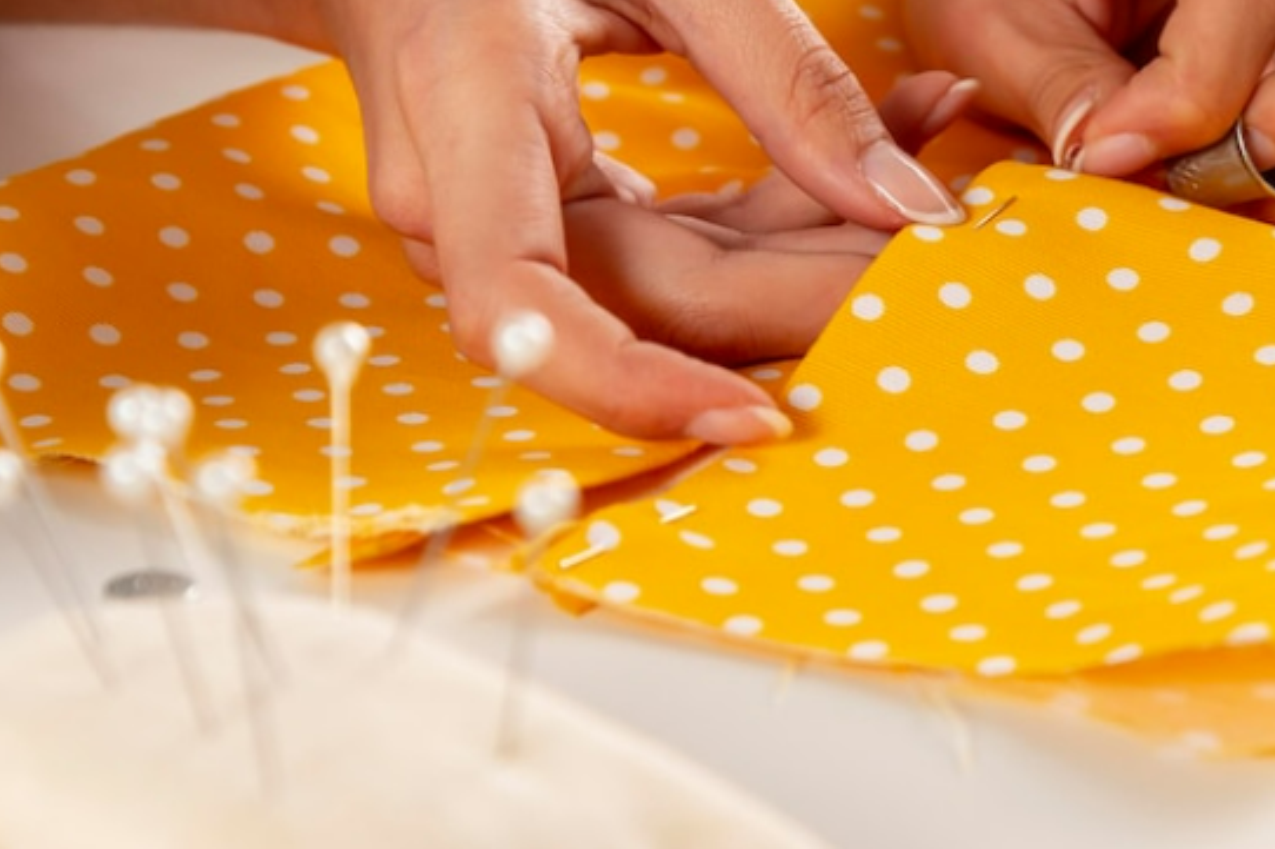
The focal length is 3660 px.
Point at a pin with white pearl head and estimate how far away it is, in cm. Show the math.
Pixel: (250, 629)
Edge pixels: (217, 455), (274, 793)
Size in pixels = √((274 − 217)² + (793 − 455)²) = 343 px
True size ≈ 3.8 cm
Distance from the camera = focal length × true size ÷ size in pixels = 3660 × 3.8 ÷ 343 = 40.5 cm
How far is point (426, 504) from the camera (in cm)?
46.1
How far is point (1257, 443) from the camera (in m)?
0.473
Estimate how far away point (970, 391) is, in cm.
48.9
